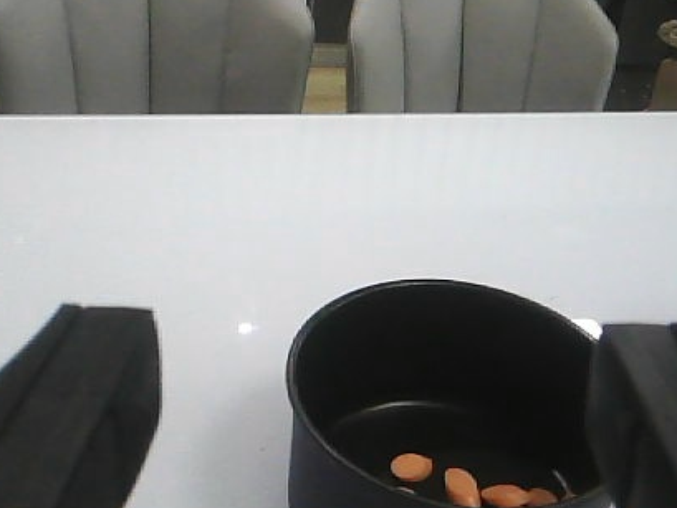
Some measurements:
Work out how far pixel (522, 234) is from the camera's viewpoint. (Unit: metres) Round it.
0.71 m
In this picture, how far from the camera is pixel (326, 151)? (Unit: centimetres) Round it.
82 cm
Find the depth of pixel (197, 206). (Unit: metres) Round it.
0.70 m
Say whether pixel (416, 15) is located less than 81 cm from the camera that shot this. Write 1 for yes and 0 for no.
0
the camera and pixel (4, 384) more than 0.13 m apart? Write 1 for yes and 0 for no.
0
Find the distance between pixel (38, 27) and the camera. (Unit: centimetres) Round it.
111 cm
